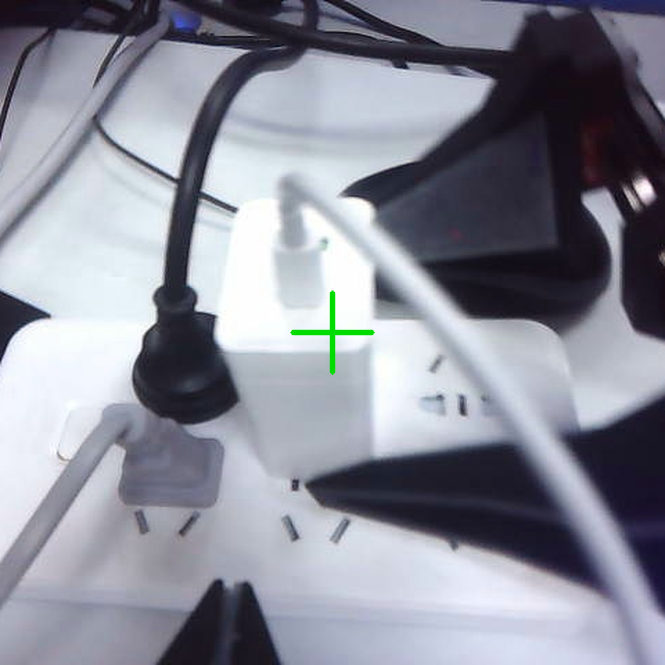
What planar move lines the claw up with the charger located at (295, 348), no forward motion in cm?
Jog 0.9 centimeters right and 1.7 centimeters up.
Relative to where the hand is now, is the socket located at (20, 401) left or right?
Left, no doubt.
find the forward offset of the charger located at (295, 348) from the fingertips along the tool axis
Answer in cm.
About 4.2 centimeters.
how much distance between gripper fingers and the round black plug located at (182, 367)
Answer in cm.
Distance is 9.3 centimeters.
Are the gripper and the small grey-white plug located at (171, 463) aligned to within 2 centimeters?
No.
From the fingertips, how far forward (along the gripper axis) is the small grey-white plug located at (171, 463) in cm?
It's 5.9 centimeters.
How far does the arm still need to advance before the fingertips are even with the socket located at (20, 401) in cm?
About 9.9 centimeters along the axis.
